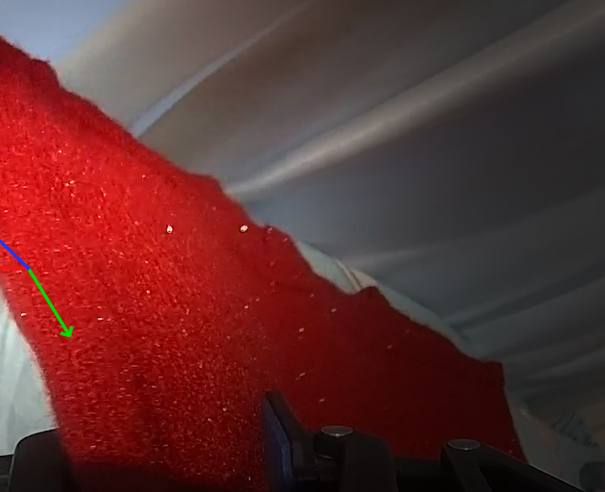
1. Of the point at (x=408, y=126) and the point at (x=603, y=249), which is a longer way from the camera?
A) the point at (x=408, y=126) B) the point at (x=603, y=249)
B
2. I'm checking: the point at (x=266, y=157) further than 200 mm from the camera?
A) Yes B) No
A
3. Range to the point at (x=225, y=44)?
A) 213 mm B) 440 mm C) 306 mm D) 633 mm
C
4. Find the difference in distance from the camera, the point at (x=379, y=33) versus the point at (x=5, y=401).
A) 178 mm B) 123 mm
B
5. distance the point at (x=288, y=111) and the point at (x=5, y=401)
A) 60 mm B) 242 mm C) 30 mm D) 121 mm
B
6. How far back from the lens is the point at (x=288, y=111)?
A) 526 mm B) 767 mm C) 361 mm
C
